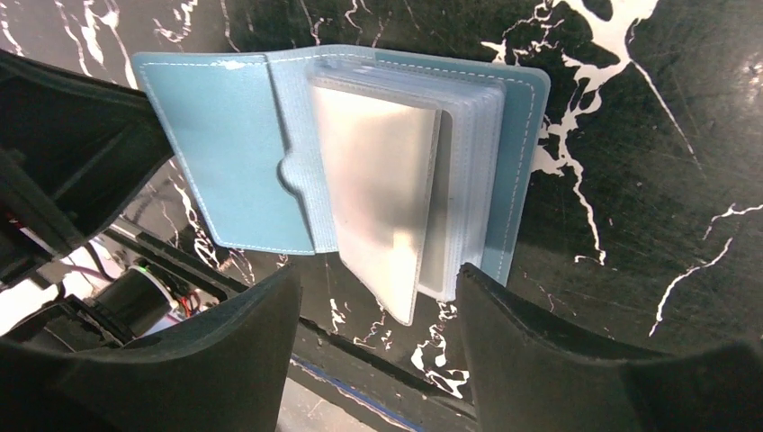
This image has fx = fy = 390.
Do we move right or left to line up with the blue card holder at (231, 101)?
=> Left.
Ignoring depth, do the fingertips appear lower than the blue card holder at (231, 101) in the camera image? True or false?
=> True.
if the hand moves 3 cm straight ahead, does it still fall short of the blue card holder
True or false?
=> True.
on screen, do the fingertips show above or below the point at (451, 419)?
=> Above.
